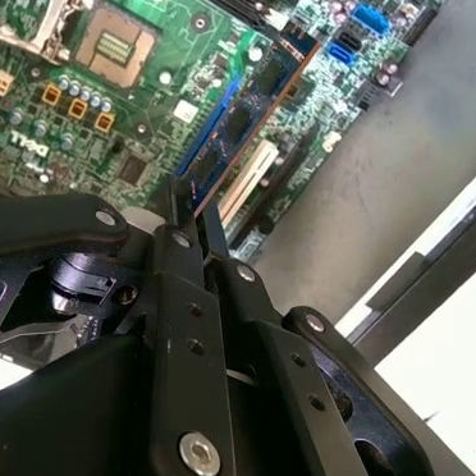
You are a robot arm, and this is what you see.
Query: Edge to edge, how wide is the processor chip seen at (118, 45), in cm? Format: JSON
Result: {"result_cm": 3.8}
